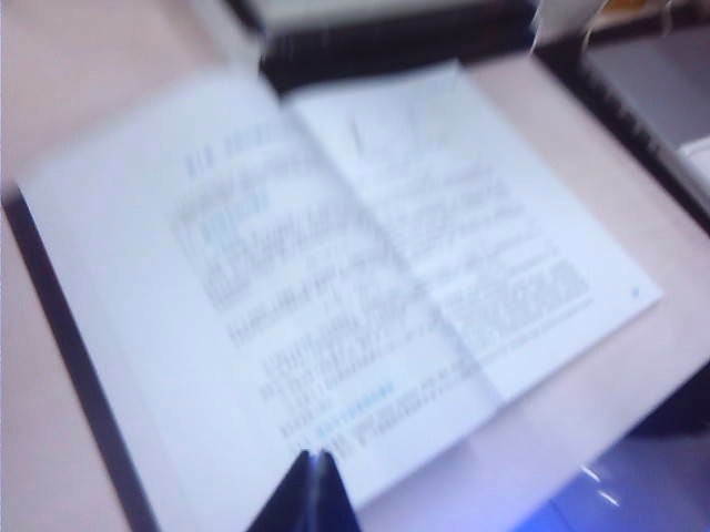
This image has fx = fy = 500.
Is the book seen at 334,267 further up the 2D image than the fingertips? yes
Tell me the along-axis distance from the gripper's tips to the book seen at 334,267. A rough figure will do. 7 in
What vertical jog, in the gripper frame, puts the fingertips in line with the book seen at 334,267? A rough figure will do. 2 in down
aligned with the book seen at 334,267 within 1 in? no
